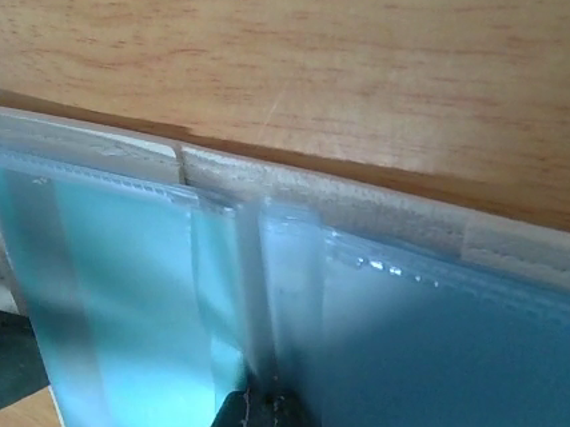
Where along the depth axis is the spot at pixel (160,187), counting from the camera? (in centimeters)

8.2 cm

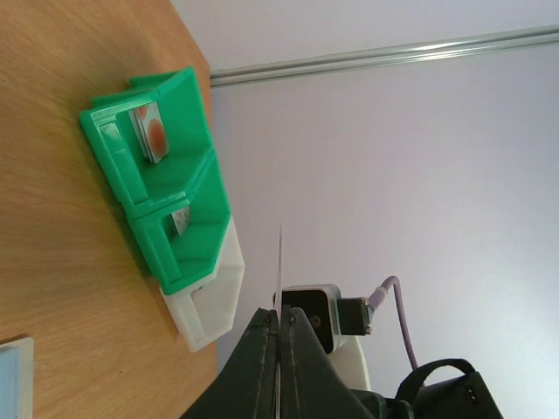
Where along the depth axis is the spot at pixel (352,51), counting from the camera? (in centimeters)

75.3 cm

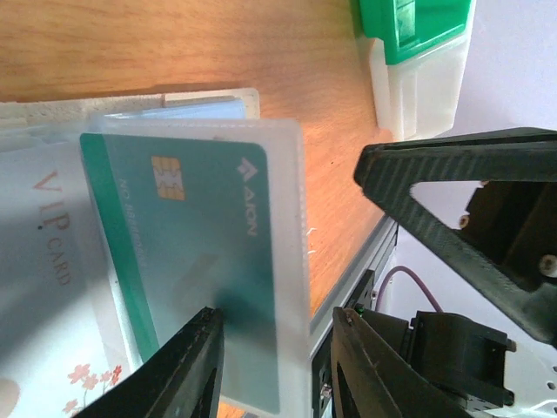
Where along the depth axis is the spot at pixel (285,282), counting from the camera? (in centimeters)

8.1 cm

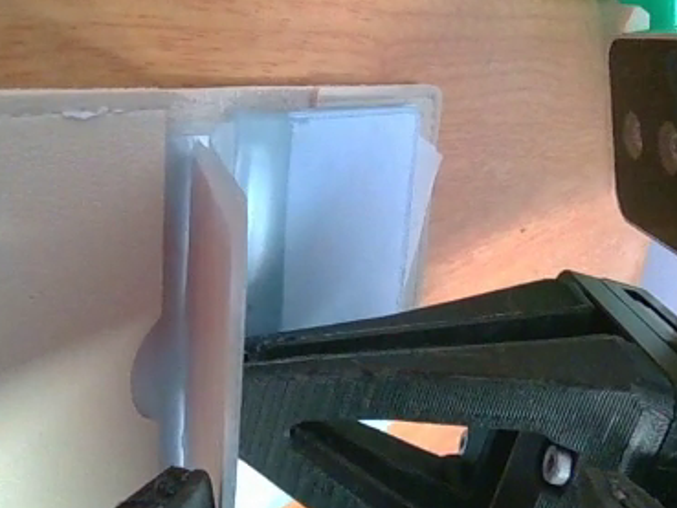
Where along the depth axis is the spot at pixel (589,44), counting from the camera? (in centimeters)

31.4 cm

